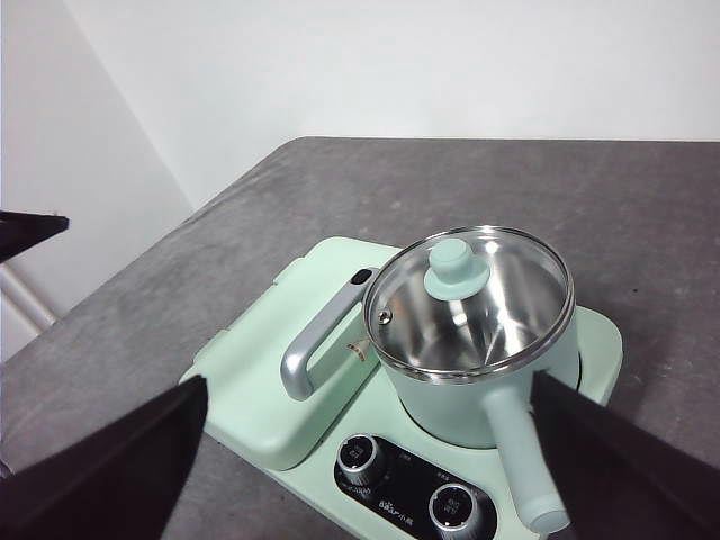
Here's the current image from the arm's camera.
Give the straight-line distance between the steamer at (450, 411) and the tool tip.
10.0 inches
